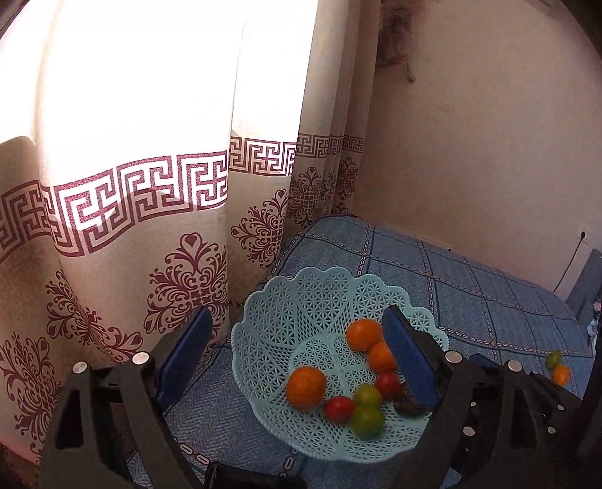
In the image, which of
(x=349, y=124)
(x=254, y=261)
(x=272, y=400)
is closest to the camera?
(x=272, y=400)

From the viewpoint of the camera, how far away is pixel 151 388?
0.055 meters

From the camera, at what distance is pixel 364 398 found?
178mm

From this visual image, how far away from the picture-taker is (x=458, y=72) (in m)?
0.701

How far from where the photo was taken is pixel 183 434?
137mm

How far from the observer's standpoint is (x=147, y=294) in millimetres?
180

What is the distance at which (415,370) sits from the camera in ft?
0.246

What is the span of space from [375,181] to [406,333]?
1.094 metres

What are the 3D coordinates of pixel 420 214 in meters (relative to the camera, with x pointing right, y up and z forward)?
(0.578, 0.144, 1.062)

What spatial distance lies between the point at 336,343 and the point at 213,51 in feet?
1.022

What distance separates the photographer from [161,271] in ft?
0.622

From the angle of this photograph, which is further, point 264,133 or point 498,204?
point 498,204

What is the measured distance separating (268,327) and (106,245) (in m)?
0.170

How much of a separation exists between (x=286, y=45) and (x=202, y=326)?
0.340 meters

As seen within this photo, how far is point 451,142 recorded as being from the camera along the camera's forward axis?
866 mm

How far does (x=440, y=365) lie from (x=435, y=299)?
0.322 metres

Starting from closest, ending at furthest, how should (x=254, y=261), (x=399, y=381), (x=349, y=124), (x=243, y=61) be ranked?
(x=399, y=381) → (x=243, y=61) → (x=254, y=261) → (x=349, y=124)

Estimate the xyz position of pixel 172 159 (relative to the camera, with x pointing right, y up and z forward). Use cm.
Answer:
(-9.8, 6.5, 15.7)

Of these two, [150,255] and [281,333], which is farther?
[281,333]

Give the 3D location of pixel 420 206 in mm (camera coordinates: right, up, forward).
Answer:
(574, 182, 1046)

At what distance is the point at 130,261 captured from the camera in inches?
6.05

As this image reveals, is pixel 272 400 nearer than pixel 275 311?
Yes

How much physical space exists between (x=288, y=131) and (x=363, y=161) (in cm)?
85.3
